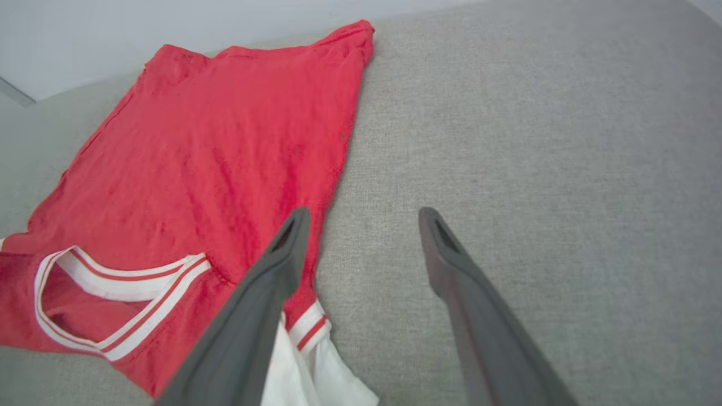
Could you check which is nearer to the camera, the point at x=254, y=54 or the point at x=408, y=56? the point at x=408, y=56
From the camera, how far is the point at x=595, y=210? 16.7 centimetres
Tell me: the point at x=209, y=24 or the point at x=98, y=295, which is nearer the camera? the point at x=98, y=295
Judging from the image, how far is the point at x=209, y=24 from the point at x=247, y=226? 51.4 centimetres
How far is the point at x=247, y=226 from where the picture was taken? 20.8 centimetres
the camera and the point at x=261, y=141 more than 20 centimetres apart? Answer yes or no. yes
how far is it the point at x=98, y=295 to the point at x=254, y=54 30.2 centimetres
